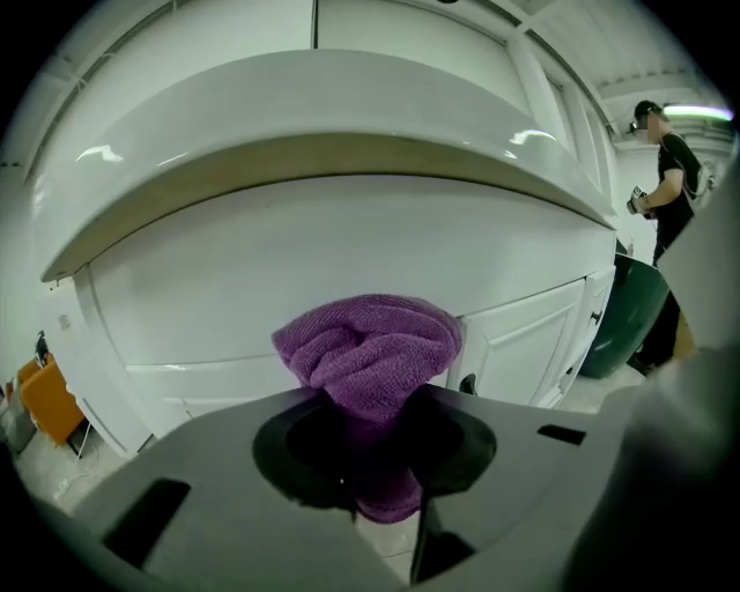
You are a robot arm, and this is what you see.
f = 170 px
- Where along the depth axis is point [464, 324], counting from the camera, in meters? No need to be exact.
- Around 0.11 metres.
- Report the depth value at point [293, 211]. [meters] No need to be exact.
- Around 0.07 metres.
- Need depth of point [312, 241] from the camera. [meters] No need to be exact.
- Around 0.07 metres.
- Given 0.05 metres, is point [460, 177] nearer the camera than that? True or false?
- False.
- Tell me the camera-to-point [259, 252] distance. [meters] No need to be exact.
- Around 0.07 metres.
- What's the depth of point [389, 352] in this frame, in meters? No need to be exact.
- Around 0.07 metres.
